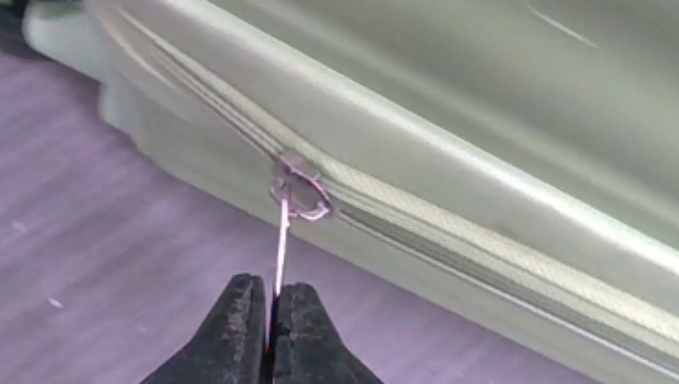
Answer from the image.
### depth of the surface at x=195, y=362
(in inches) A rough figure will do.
4

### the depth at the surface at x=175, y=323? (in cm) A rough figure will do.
25

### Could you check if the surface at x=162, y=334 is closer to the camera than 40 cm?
Yes

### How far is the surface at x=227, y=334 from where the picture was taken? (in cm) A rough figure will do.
11

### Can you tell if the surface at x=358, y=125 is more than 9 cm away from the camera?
Yes

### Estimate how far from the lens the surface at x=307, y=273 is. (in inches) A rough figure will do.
11

